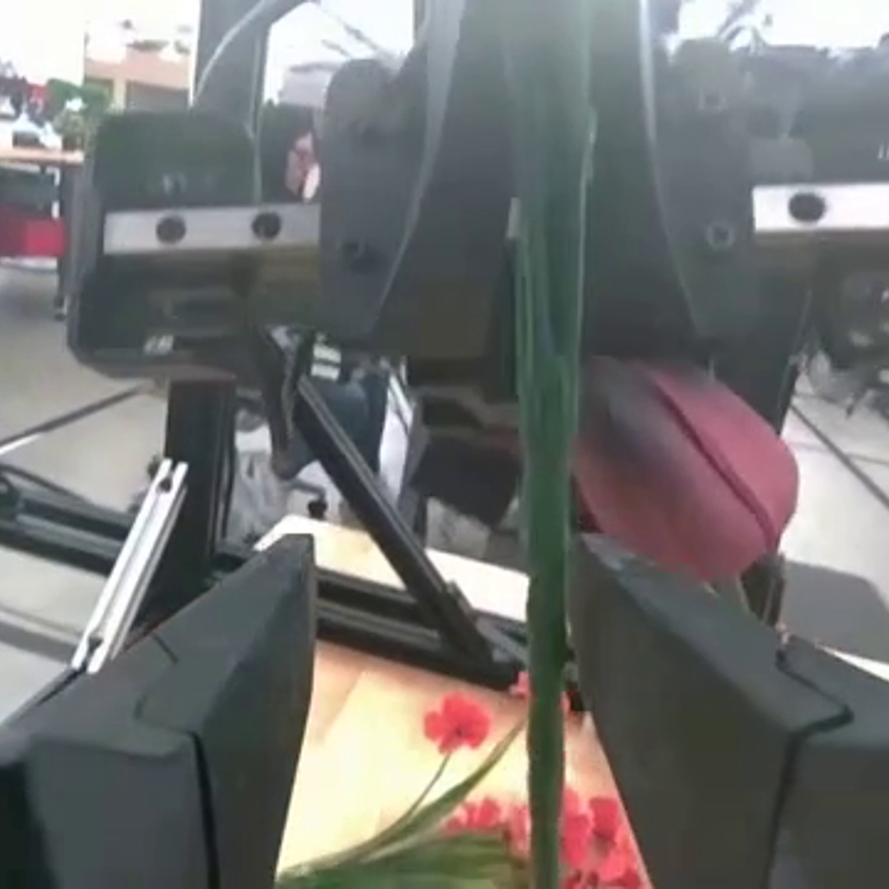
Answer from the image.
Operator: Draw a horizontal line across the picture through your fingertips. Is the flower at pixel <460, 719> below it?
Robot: yes
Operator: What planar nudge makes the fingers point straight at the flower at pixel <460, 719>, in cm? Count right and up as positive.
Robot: 3.4, -24.3
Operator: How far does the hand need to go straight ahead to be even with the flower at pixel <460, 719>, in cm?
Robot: 26.1
